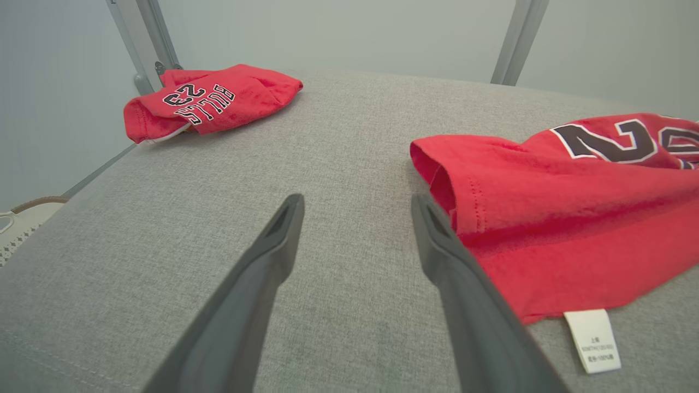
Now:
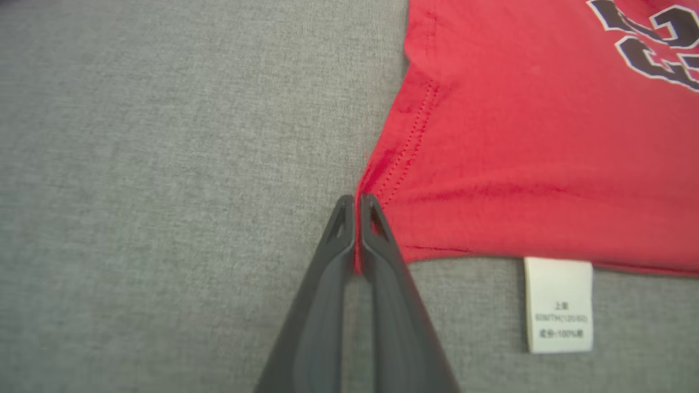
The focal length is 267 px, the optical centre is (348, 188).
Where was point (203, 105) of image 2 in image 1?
[340, 224]
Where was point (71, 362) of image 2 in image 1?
[269, 372]
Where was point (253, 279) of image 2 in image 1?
[372, 335]
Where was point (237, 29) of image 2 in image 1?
[356, 174]
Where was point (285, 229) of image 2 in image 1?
[390, 306]
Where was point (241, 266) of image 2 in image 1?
[365, 326]
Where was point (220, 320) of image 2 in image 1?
[354, 357]
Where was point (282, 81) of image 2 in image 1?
[385, 211]
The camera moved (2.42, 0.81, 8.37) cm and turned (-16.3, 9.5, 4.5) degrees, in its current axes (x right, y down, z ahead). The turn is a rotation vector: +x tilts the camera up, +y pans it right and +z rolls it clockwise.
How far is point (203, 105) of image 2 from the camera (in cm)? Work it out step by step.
Same point in image 1: (340, 224)
Lens distortion: small
Corrected for the turn = (340, 224) rotated by (16.3, -9.5, -4.5) degrees = (295, 150)
Parallax in x = 295 - 203 = 92 px
Pixels from centre = 295 - 348 = -53 px
Depth = (focal length * move right - pixels from centre * move ahead) / parallax = (267 * 2.42 - (-53) * 8.37) / 92 = (646.14 - (-443.61)) / 92 = 1089.75 / 92 = 11.8 cm
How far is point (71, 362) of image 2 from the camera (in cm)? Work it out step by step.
Same point in image 1: (269, 372)
Lens distortion: too large to triangulate
Depth by eye ≈ 7.8 cm
